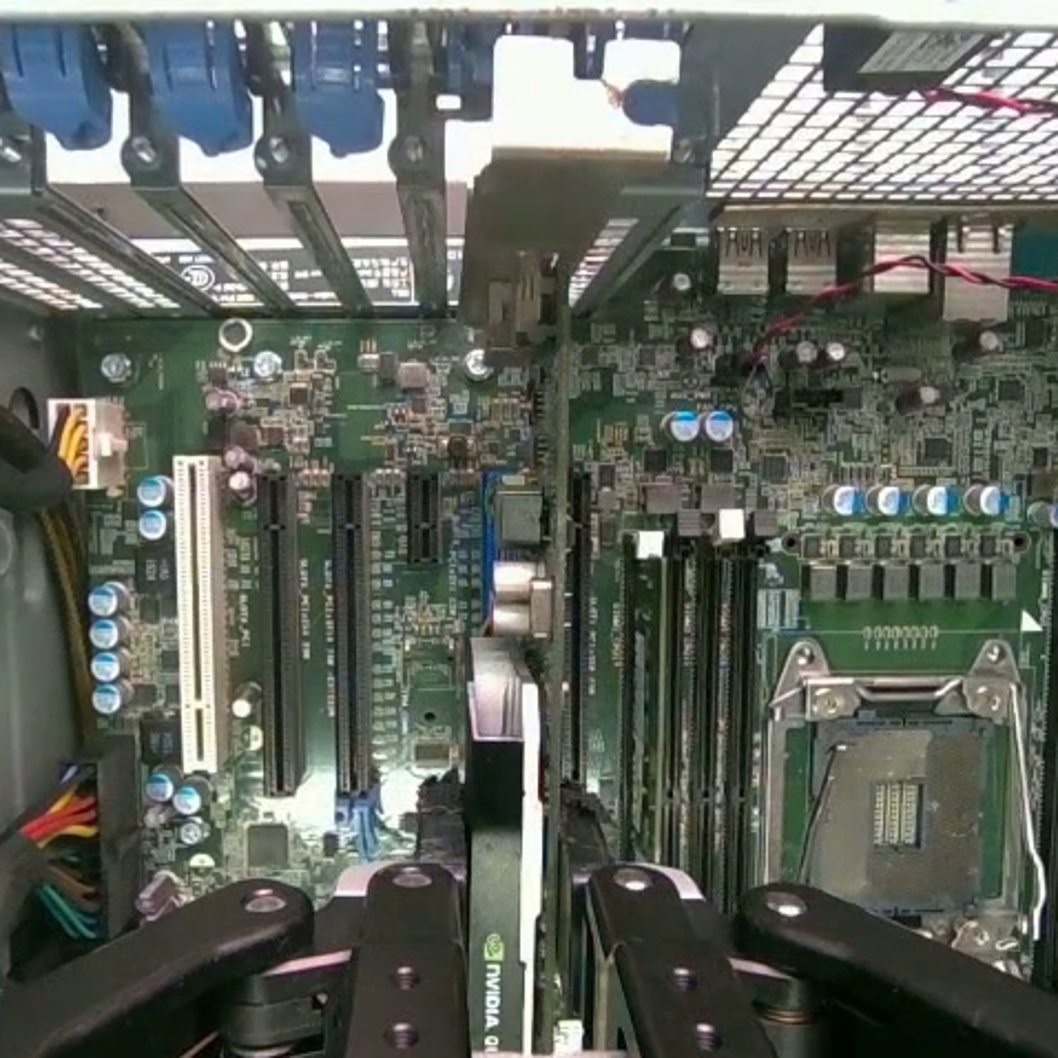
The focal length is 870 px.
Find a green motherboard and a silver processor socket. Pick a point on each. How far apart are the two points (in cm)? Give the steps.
Green motherboard: at (381, 421), depth ≈ 24.3 cm
Silver processor socket: at (901, 806), depth ≈ 25.2 cm
Difference across the image ≈ 18.7 cm
Depth difference = 25.2 - 24.3 = 0.9 cm
Total distance = √(difference across the image² + depth difference²) = √(18.7² + 0.9²) = 18.7 cm
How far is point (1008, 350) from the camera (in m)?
0.243
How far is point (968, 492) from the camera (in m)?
0.245
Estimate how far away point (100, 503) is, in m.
0.243
